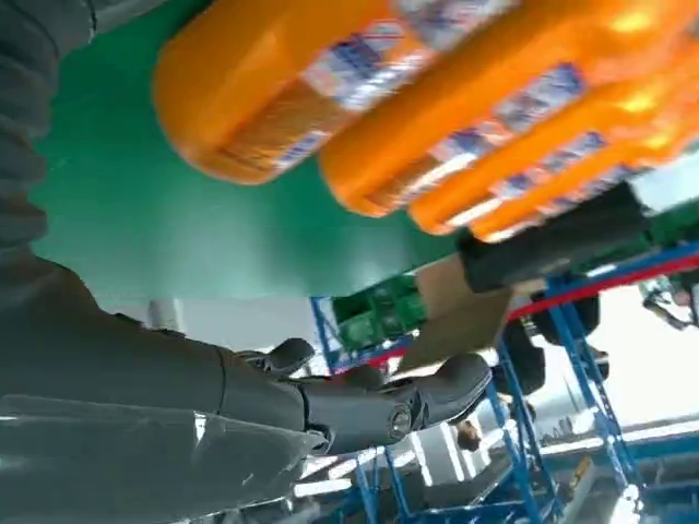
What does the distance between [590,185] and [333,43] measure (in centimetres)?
39.3

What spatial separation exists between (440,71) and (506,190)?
0.17m

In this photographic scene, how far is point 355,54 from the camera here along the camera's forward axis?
0.684 feet

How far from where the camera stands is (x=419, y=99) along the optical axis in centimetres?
30.4

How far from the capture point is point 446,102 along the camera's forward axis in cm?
29.4

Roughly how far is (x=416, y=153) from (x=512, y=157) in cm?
11.9

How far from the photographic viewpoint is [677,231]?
2277mm

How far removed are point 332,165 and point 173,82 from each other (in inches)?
5.24

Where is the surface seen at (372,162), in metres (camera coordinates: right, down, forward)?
(0.017, -0.070, 0.332)

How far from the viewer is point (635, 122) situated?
361 mm

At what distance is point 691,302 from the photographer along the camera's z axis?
343.0cm

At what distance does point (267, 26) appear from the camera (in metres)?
0.21

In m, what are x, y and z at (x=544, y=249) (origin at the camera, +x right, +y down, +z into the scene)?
(0.289, -0.019, 0.689)

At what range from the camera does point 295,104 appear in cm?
23.2

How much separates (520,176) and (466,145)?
0.387ft

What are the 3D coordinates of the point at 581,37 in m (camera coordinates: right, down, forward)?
(0.128, -0.124, 0.255)

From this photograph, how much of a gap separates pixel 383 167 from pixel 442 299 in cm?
69.6

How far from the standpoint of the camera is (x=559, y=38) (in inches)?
10.15
